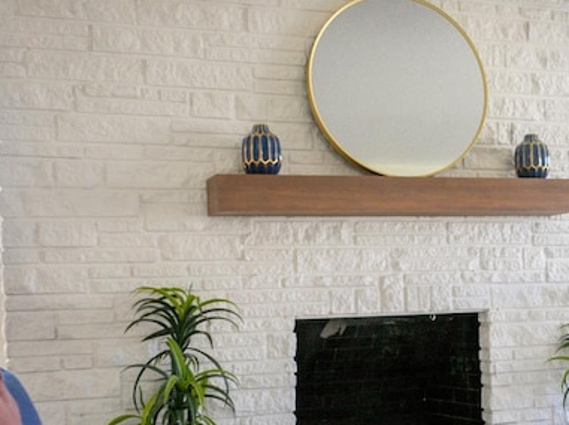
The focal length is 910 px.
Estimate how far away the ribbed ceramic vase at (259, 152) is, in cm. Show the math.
Endpoints: (261, 123), (261, 174)
True size ≈ 18.6 cm
Size in the image = 174 - 123 = 51 px
Distance from the camera = focal length × true size / size in the image = 910 × 18.6 / 51 = 331.9 cm
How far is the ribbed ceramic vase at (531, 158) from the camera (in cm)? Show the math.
Endpoints: (531, 133), (531, 178)
True size ≈ 18.3 cm
Size in the image = 178 - 133 = 45 px
Distance from the camera = focal length × true size / size in the image = 910 × 18.3 / 45 = 370.1 cm
